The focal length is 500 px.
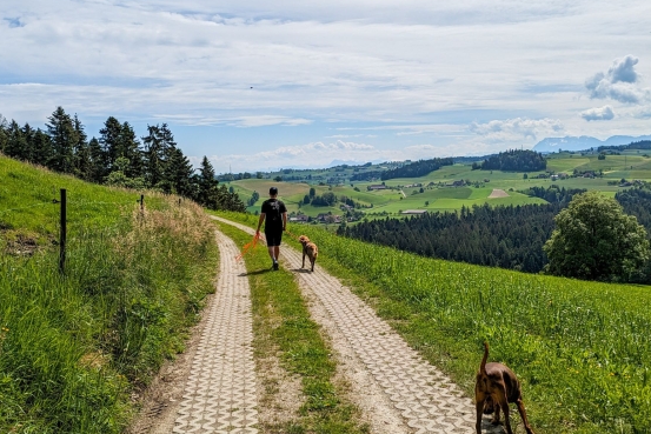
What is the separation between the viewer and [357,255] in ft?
61.4

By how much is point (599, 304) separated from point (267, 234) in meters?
10.6

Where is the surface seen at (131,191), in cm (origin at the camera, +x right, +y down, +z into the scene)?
(-1254, -167, 3237)

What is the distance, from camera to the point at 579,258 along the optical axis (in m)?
50.5

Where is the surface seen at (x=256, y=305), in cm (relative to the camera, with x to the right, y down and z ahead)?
(-175, 222, 1261)

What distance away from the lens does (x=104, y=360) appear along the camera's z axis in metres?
7.15

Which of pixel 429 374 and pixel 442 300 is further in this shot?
pixel 442 300

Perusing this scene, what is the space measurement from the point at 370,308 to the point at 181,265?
5.89 m

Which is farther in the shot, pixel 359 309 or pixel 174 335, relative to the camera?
pixel 359 309

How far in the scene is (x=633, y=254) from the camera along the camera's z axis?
49574 mm

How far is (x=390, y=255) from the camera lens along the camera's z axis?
18.8 metres

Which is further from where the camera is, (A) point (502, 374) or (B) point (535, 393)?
(B) point (535, 393)

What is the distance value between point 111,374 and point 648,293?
31.2 metres

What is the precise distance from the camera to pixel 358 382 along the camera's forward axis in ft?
24.3

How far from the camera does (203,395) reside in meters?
7.08

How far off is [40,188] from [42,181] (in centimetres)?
162

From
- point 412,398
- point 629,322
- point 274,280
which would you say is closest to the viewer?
point 412,398

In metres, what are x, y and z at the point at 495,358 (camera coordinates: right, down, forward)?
(2.80, 2.33, 8.27)

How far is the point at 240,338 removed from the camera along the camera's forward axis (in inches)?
391

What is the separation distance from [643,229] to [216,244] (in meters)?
46.7

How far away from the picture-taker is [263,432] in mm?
5975

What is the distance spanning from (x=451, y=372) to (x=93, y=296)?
20.0 feet

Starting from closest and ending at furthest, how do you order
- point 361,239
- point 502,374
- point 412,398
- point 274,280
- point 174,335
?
point 502,374, point 412,398, point 174,335, point 274,280, point 361,239
